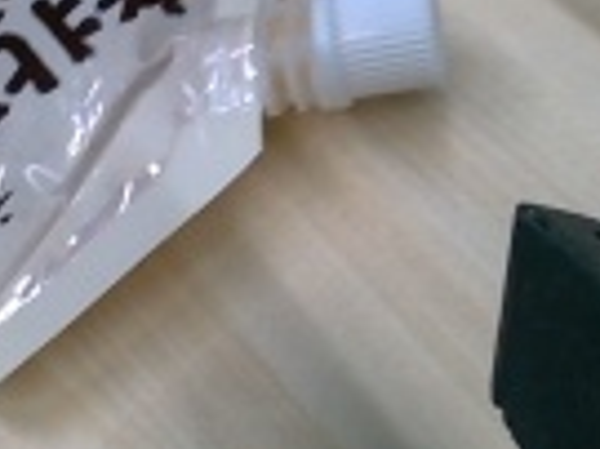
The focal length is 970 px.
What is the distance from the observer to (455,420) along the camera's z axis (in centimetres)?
13.8

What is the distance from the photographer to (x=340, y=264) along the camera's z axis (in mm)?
151

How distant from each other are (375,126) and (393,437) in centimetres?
5.1

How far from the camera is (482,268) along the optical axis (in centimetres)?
14.7

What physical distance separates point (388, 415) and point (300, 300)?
0.022 metres

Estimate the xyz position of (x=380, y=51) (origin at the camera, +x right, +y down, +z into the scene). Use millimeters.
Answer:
(12, -27, 153)

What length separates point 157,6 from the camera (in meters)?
0.163

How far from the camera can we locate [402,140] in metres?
0.159

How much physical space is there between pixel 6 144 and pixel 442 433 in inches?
3.24

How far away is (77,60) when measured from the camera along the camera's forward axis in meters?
0.160

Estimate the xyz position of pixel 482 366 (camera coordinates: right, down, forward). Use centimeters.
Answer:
(2.5, 2.0, 14.0)

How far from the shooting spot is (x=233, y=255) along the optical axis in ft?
0.511

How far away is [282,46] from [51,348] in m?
0.061

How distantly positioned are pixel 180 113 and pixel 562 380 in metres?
0.080

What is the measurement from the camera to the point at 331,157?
16.0 cm

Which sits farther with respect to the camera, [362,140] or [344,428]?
[362,140]

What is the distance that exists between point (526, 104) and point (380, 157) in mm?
24

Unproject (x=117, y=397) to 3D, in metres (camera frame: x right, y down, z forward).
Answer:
(-0.028, 0.027, 0.149)

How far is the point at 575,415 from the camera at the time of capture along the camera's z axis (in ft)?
0.293
